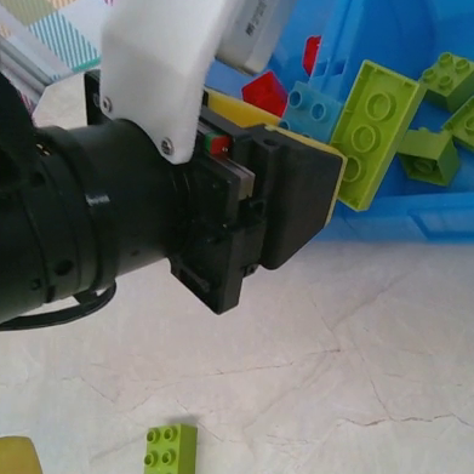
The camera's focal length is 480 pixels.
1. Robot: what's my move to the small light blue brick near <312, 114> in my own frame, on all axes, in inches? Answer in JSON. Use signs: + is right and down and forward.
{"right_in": 0.8, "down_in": -1.6, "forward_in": 7.2}
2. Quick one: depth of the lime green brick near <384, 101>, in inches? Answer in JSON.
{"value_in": 8.8}
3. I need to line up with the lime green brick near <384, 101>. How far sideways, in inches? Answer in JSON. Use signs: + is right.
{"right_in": 2.1}
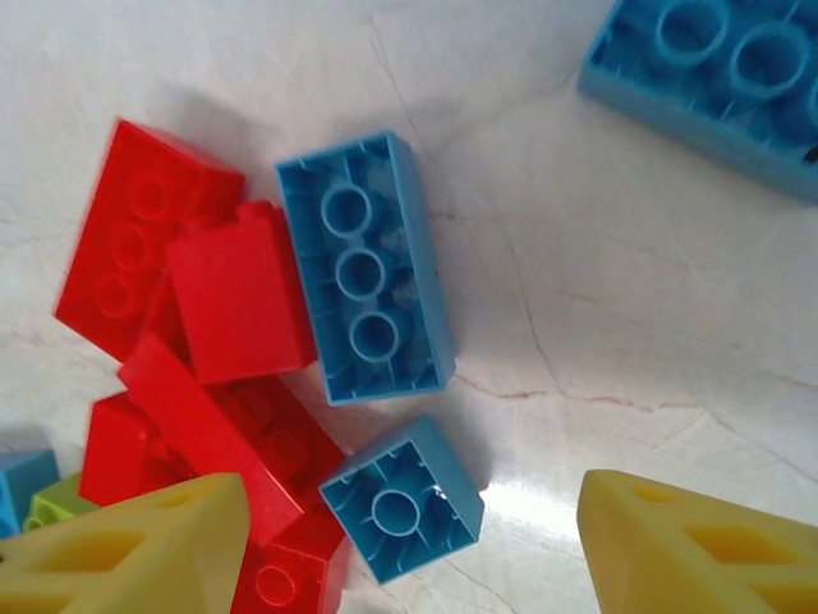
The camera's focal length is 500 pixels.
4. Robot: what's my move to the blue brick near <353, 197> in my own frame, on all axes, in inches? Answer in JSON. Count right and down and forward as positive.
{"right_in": -0.6, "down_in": -1.6, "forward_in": 2.3}
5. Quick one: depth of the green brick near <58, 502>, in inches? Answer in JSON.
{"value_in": 6.7}
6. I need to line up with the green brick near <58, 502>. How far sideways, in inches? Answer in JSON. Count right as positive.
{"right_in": -4.7}
